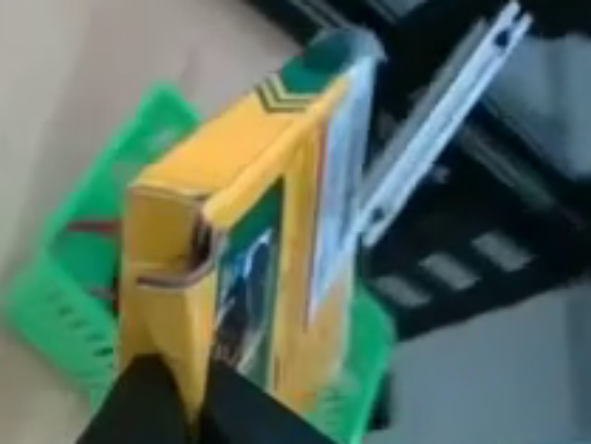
what is distance of the green tray at (69, 289) to the camera
1. 31.0 cm 2. 15.6 cm
Answer: 1. 31.0 cm
Depth reading at pixel (72, 428)?
1. 33.9 cm 2. 65.9 cm 3. 127.9 cm 4. 17.5 cm
Answer: 1. 33.9 cm
Can you estimate how far pixel (507, 193) is from the green tray at (69, 289)?
1. 40.7 cm 2. 72.5 cm
Answer: 1. 40.7 cm
